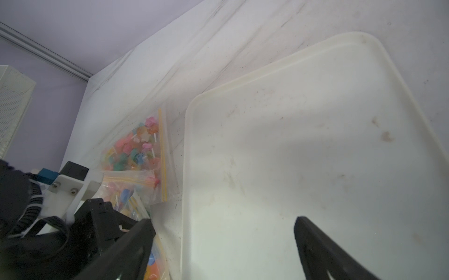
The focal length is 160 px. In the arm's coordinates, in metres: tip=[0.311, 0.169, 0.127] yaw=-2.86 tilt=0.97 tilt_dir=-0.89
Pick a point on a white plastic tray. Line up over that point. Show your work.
White plastic tray: at (311, 139)
Where the gripper would land: (268, 217)
Gap right in the picture ≈ 0.059 m
Gap up in the picture ≈ 0.080 m
Picture right, in the arm's axes = (cos(yaw), sin(yaw)) = (cos(-2.86), sin(-2.86)) = (-0.961, -0.278)
Picture up, in the arm's axes = (-sin(yaw), cos(yaw)) = (0.278, -0.961)
Move = gap right × picture right + gap up × picture up = 0.059 × (-0.961, -0.278) + 0.080 × (0.278, -0.961) = (-0.034, -0.093) m
Goal = tip + move = (0.311, 0.169) + (-0.034, -0.093) = (0.277, 0.076) m
Length of the move = √((-0.034)² + (-0.093)²) = 0.099 m
Lined up before the move (within 0.02 m)? 0.099 ≥ 0.02, so no
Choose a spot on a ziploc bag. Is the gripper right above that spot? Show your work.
Ziploc bag: at (139, 152)
Where the gripper would land: (268, 217)
Gap right in the picture ≈ -0.241 m
Gap up in the picture ≈ 0.104 m
Picture right, in the arm's axes = (cos(yaw), sin(yaw)) = (cos(-2.86), sin(-2.86)) = (-0.961, -0.278)
Picture up, in the arm's axes = (-sin(yaw), cos(yaw)) = (0.278, -0.961)
Move = gap right × picture right + gap up × picture up = -0.241 × (-0.961, -0.278) + 0.104 × (0.278, -0.961) = (0.261, -0.033) m
Goal = tip + move = (0.311, 0.169) + (0.261, -0.033) = (0.572, 0.136) m
Length of the move = √(0.261² + (-0.033)²) = 0.263 m
Lined up (within 0.02 m)? 0.263 ≥ 0.02, so no
